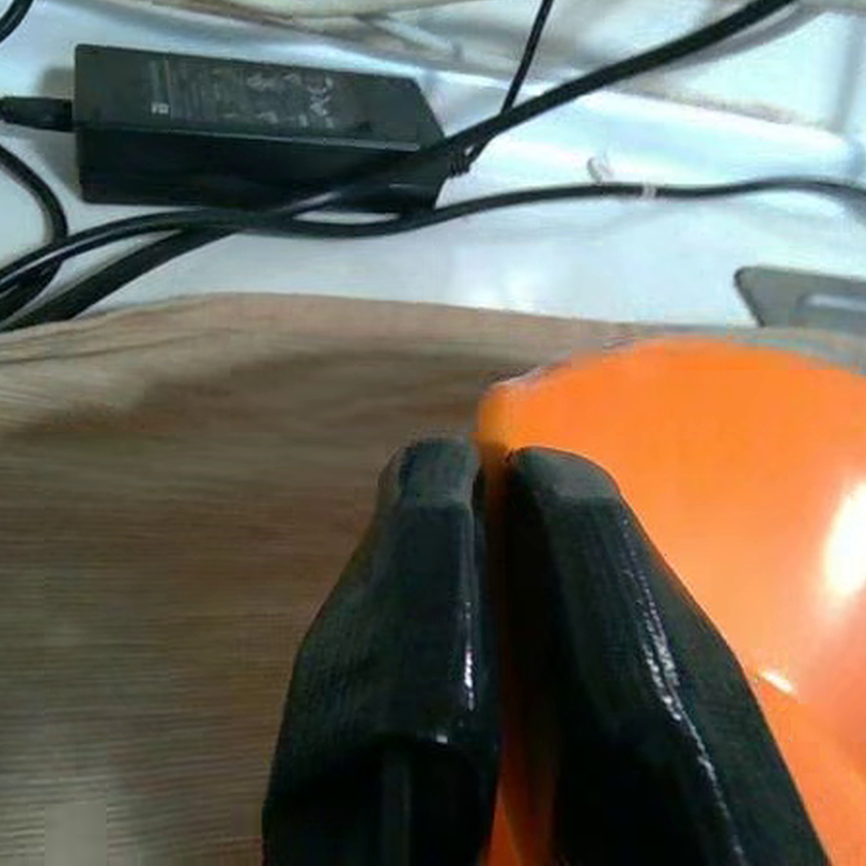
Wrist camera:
1. Pushing it away from the image centre, which direction does the power adapter go: right or left?
left
2. Which half of a mirrored copy of this photo contains the power adapter, left or right?
right
3. Left or right: which direction should I push the shallow orange plastic plate at (863, 566) to widen its gap from the photo's centre line?
right
